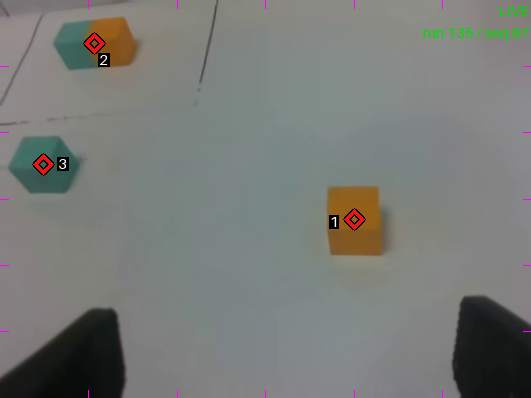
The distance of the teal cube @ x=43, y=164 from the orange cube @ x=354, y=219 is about 29.1cm.
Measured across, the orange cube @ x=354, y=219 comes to 3.9cm.
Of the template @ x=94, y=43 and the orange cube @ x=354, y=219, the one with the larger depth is the template.
